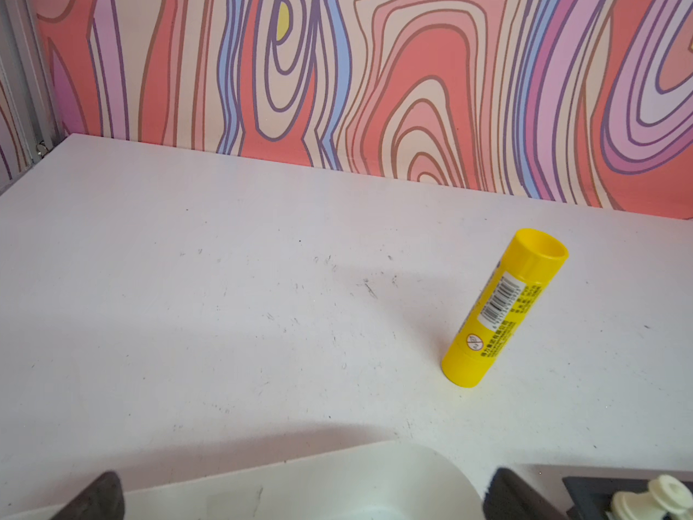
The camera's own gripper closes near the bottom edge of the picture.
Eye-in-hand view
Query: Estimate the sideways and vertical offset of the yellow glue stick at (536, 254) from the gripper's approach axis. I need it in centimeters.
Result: Right by 11 cm and up by 2 cm.
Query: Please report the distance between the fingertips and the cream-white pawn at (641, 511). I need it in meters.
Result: 0.17 m.
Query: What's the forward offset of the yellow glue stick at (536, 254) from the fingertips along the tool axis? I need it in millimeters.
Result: 101 mm.
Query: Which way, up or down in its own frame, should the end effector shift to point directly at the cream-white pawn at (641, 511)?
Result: Down.
